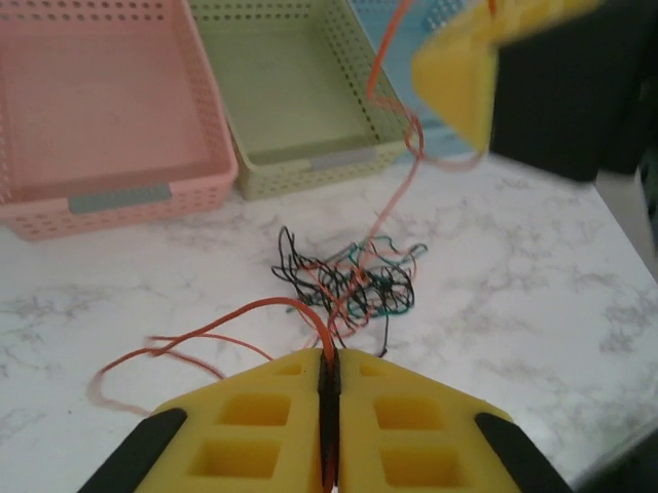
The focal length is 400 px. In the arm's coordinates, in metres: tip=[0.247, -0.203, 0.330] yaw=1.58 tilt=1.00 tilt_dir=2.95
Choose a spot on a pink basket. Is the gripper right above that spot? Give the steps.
Pink basket: at (115, 138)
Where the gripper would land: (228, 421)
Error right in the image ≈ -0.160 m
Error up in the image ≈ 0.283 m
Image right, in the arm's axes = (cos(yaw), sin(yaw)) = (cos(1.58), sin(1.58)) = (-0.009, 1.000)
Image up, in the arm's axes = (-sin(yaw), cos(yaw)) = (-1.000, -0.009)
Move = error right × image right + error up × image up = -0.160 × (-0.009, 1.000) + 0.283 × (-1.000, -0.009) = (-0.282, -0.163) m
New position = tip + move = (0.247, -0.203) + (-0.282, -0.163) = (-0.035, -0.366) m
Distance to move = √((-0.282)² + (-0.163)²) = 0.326 m
Lined up (within 0.02 m)? 0.326 ≥ 0.02, so no
